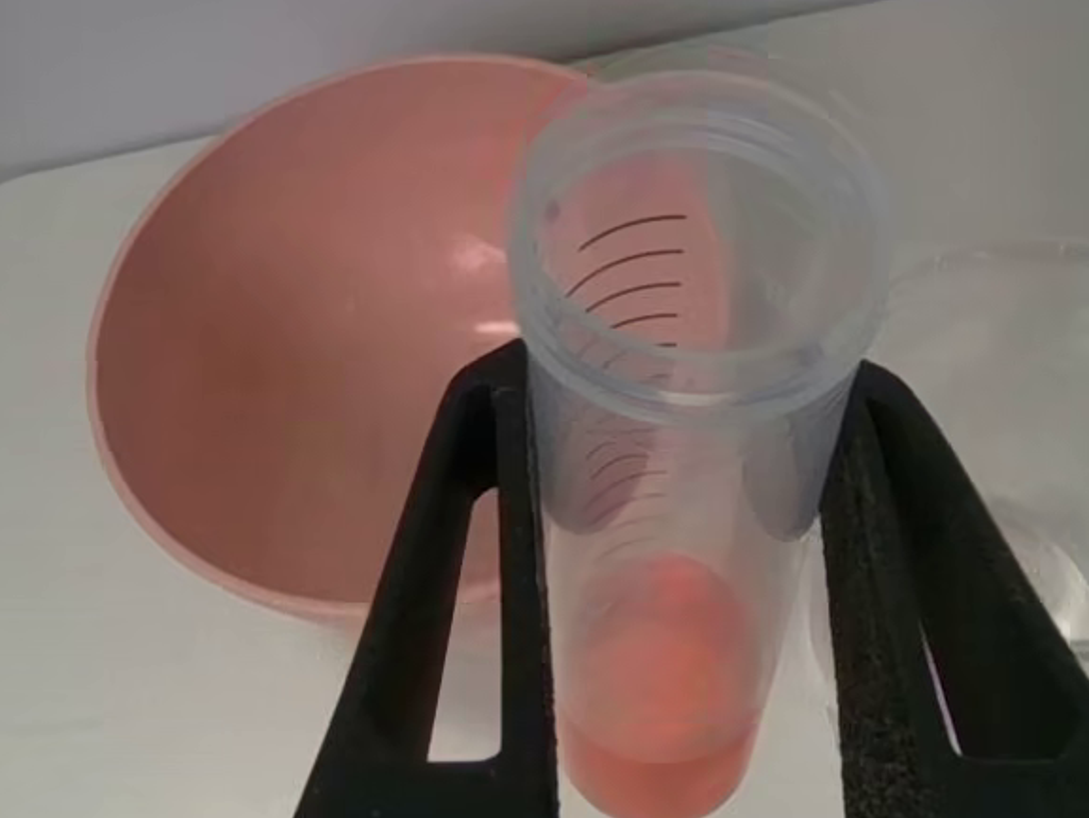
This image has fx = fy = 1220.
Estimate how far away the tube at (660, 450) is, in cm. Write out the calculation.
True span ≈ 2.8 cm
Edges: (536, 463), (839, 432)
Span in the image = √((839 − 536)² + (463 − 432)²) = 305 px
Distance = focal length × true span ÷ span in the image = 1220 × 2.8 ÷ 305 = 11.2 cm
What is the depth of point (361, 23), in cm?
37.7
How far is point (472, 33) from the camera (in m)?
0.388
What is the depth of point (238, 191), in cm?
31.3
